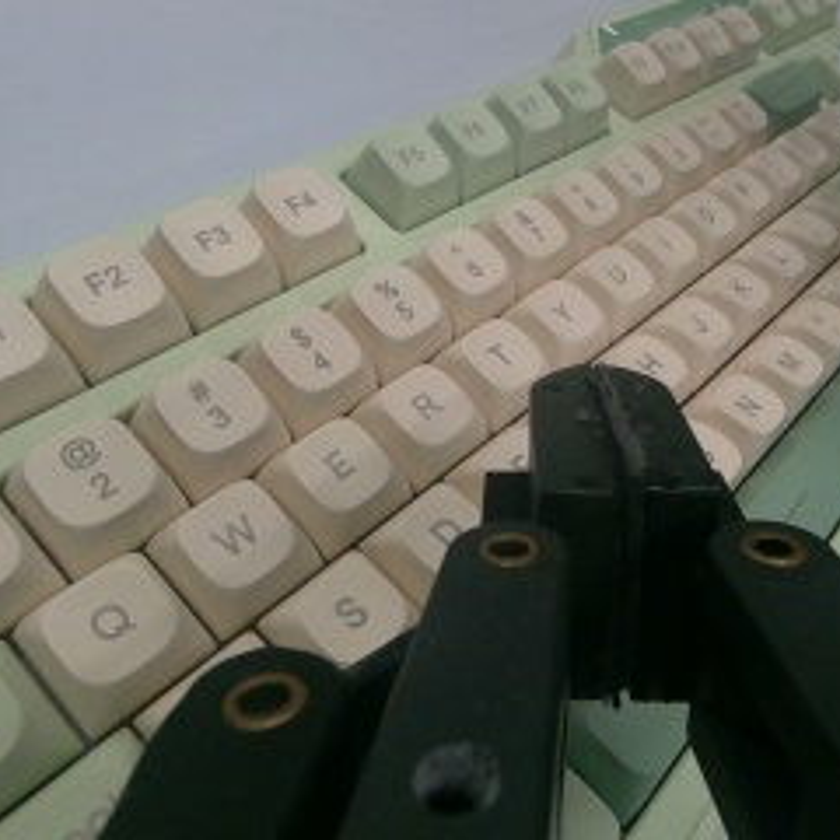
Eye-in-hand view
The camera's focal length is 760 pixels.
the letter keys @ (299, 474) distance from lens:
11.0 centimeters.
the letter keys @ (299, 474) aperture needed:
1.6 centimeters.
